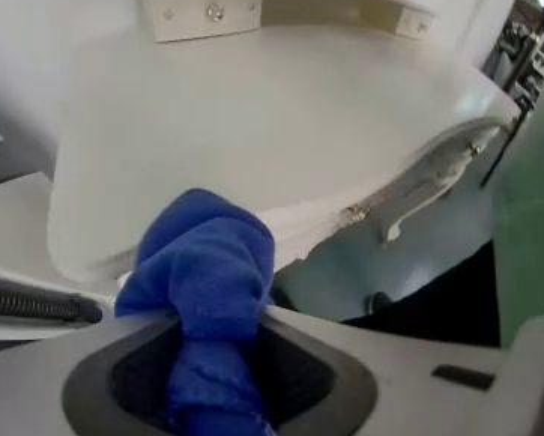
Find the depth of the bunched blue cloth near 206,278.
Answer:
roughly 3.6 inches
Length of the straight line joining the spot at pixel 379,296 and the bunched blue cloth near 206,278?
Answer:
roughly 42.3 inches
Is it the spot at pixel 379,296 or the spot at pixel 423,247 that's closer to the camera?
Answer:
the spot at pixel 379,296
What's nearer the camera in this picture, the spot at pixel 287,74 or the spot at pixel 136,187?
Answer:
the spot at pixel 136,187
What's the depth of the spot at pixel 239,105 in this frame?
Answer:
roughly 8.2 inches
